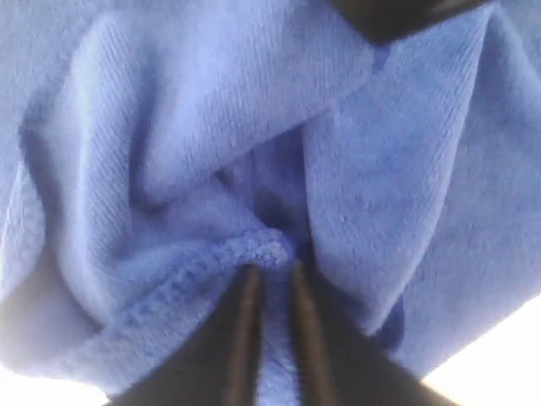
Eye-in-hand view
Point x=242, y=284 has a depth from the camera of 0.10 m.
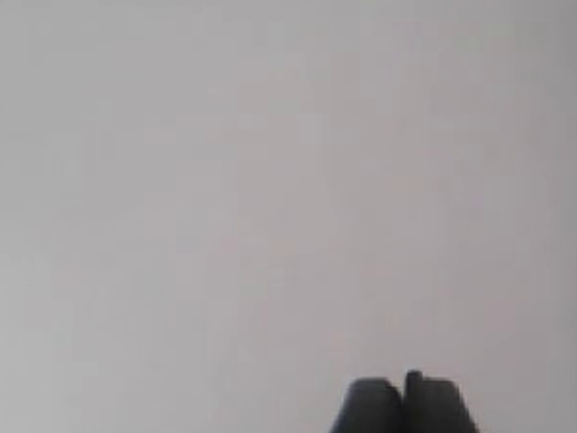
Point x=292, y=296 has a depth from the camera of 0.31 m.
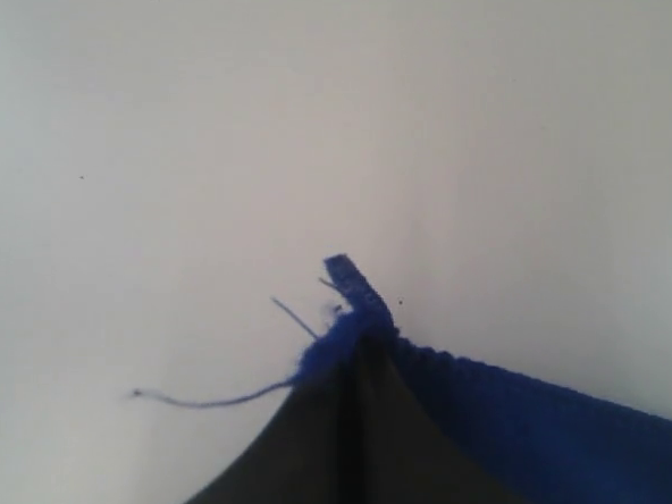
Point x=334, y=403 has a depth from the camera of 0.09 m.
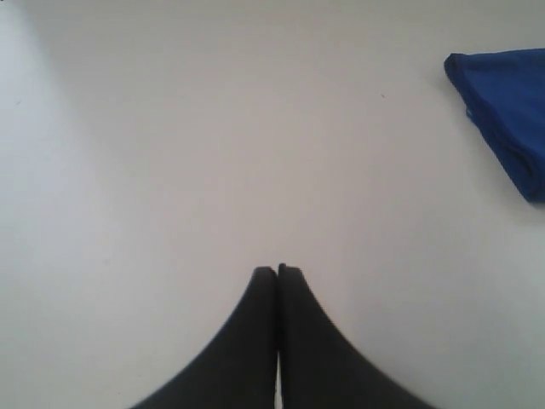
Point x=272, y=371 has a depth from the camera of 0.07 m.
